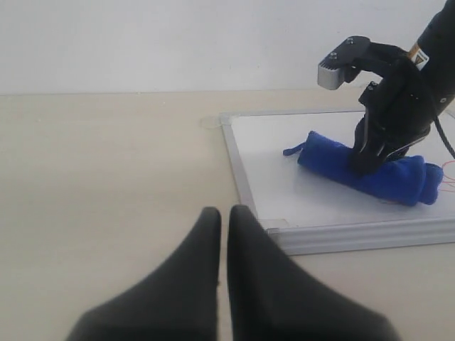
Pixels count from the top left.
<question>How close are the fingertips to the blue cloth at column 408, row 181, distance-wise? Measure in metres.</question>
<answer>Approximately 0.338 m.</answer>
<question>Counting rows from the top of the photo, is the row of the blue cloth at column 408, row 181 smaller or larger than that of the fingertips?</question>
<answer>Smaller.</answer>
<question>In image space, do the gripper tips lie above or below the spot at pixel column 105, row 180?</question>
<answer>Below.</answer>
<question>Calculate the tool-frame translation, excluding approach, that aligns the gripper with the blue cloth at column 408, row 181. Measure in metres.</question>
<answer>0.200 m to the right; 0.093 m down.</answer>
